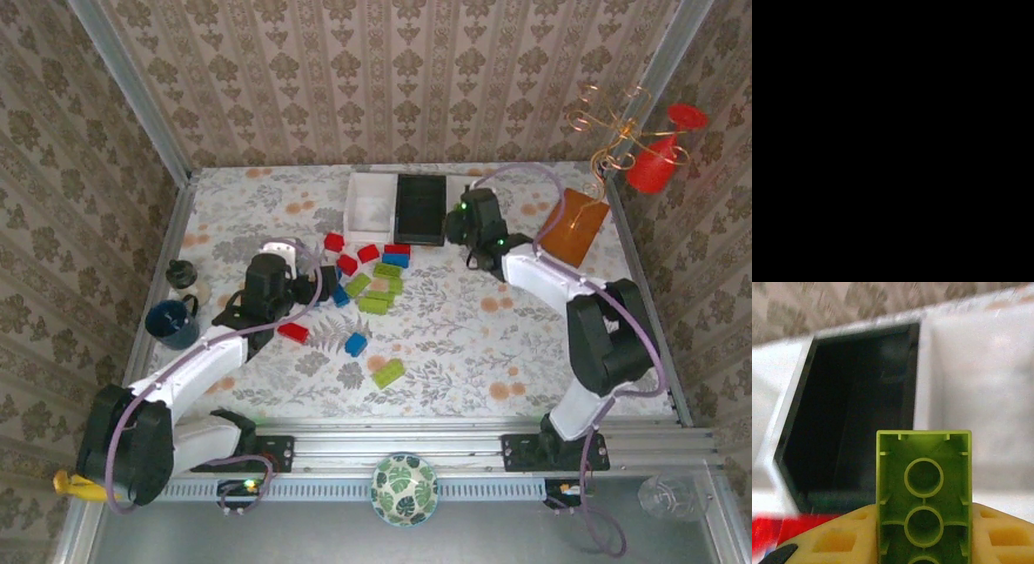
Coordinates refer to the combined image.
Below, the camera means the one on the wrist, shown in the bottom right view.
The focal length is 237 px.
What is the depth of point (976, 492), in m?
0.180
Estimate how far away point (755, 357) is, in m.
0.276
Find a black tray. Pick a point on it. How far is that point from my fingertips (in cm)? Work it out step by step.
Where the fingertips would meet: at (923, 517), depth ≈ 9.3 cm
Black tray: at (855, 403), depth ≈ 29.9 cm
Forward = object depth - fingertip depth = 29.9 - 9.3 = 20.6 cm
Right of the fingertips ≈ -8.3 cm
Down from the fingertips ≈ -6.6 cm
Distance = √(forward² + right² + down²) = √(20.6² + (-8.3)² + (-6.6)²) = 23.2 cm
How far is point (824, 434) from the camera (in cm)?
24.9
